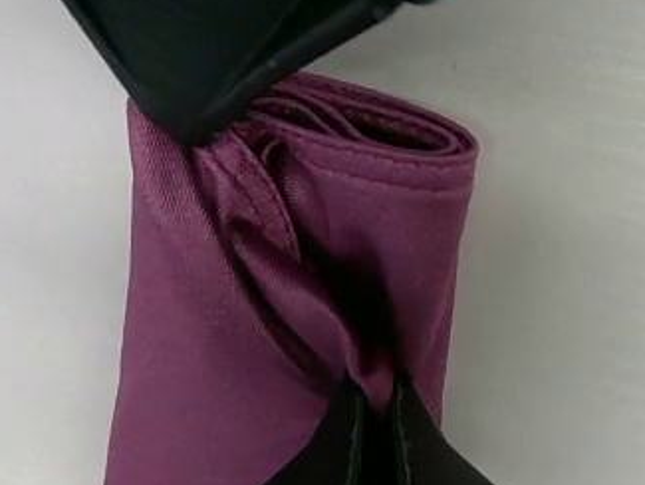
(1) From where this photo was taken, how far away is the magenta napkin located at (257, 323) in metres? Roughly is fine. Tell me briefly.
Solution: 0.15 m.
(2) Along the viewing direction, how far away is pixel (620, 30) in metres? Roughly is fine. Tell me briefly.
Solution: Roughly 0.13 m from the viewpoint.
